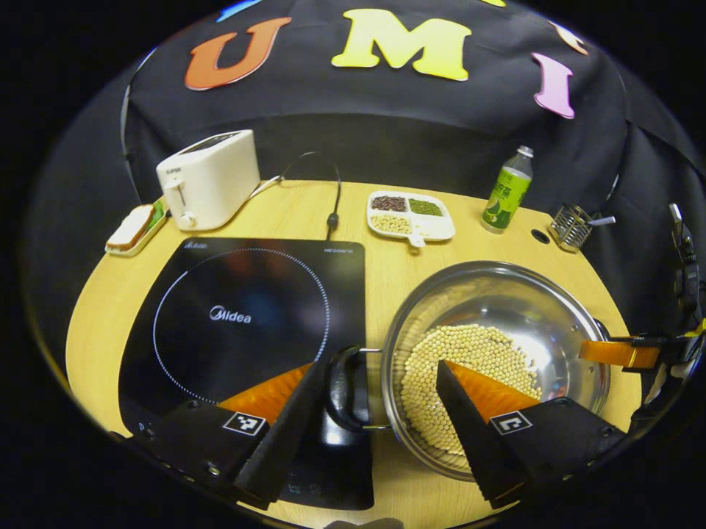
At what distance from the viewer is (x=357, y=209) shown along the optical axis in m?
0.471

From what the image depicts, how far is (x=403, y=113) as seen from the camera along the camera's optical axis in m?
0.478

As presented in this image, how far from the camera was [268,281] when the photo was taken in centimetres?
25.0

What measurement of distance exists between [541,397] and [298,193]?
608mm

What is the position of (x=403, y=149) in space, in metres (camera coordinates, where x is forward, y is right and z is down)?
(0.557, 0.126, -0.355)

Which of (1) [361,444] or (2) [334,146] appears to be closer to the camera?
(1) [361,444]

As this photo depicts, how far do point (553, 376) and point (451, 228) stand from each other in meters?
0.339

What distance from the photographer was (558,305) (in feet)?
0.671

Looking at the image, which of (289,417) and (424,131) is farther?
(424,131)

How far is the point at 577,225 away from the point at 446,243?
13.89 inches

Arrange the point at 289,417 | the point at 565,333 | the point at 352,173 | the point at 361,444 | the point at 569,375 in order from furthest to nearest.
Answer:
the point at 352,173 → the point at 565,333 → the point at 569,375 → the point at 361,444 → the point at 289,417

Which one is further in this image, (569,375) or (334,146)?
(334,146)

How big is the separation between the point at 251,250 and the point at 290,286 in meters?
0.088

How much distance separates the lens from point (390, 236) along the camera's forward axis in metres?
0.402

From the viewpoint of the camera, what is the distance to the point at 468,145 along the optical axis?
1.731ft

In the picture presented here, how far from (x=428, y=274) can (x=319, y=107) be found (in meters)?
0.531

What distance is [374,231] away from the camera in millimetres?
413

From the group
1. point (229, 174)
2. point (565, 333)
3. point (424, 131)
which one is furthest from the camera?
point (424, 131)

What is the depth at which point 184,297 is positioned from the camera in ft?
0.728

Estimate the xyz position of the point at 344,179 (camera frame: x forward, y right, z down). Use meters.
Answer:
(0.633, -0.029, -0.274)

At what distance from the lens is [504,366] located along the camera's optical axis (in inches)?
8.14

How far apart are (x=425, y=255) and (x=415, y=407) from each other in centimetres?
26.8

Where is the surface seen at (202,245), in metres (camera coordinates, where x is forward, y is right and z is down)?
(0.290, -0.219, -0.032)
